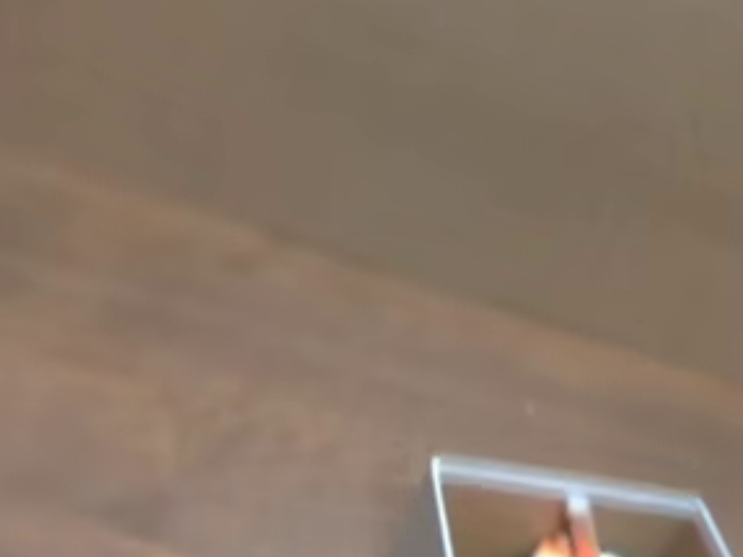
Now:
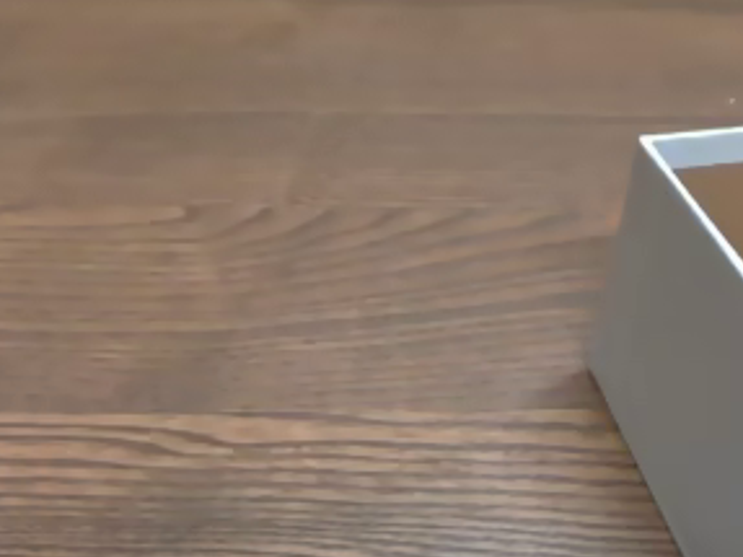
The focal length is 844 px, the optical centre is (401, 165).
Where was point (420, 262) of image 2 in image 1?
[298, 475]
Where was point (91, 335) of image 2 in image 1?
[90, 471]
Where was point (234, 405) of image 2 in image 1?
[166, 541]
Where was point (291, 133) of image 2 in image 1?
[240, 351]
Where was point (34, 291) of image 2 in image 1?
[59, 429]
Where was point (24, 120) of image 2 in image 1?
[66, 288]
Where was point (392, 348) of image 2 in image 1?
[266, 529]
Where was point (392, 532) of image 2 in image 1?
out of view
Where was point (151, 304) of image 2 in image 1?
[129, 459]
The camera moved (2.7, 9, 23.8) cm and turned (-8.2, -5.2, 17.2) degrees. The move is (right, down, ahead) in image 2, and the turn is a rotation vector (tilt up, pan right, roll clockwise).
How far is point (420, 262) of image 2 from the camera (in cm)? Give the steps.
In image 1: (298, 475)
Lens distortion: small
With the camera's turn undone = (298, 475) rotated by (8.2, 5.2, -17.2) degrees = (451, 349)
Parallax in y = 349 - 262 = 87 px
Pixels from centre = 349 - 165 = 184 px
Depth = (focal length * move down - pixels from centre * move ahead) / parallax = (844 * 9 - 184 * 23.8) / 87 = (7596 - 4379.2) / 87 = 3216.8 / 87 = 37.0 cm
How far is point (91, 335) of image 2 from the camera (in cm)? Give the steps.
In image 1: (90, 471)
Lens distortion: small
With the camera's turn undone = (90, 471) rotated by (8.2, 5.2, -17.2) degrees = (264, 397)
Parallax in x = 264 - 91 = 173 px
Pixels from centre = 264 - 401 = -137 px
Depth = (focal length * move right - pixels from centre * move ahead) / parallax = (844 * 2.7 - (-137) * 23.8) / 173 = (2278.8 - (-3260.6)) / 173 = 5539.4 / 173 = 32.0 cm
